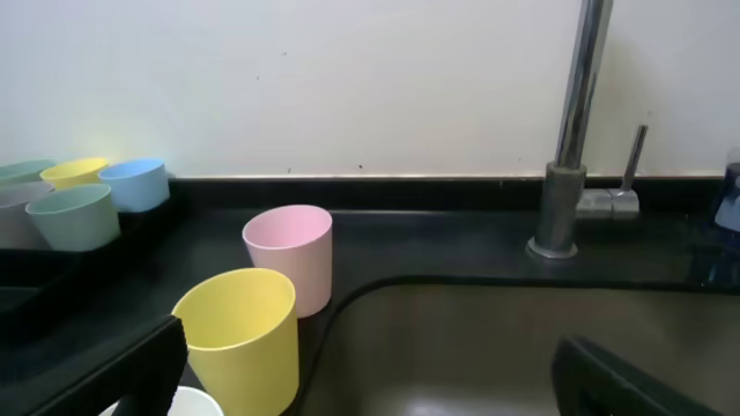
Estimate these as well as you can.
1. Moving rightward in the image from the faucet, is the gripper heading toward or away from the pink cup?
away from
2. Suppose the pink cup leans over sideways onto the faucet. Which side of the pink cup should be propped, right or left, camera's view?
right
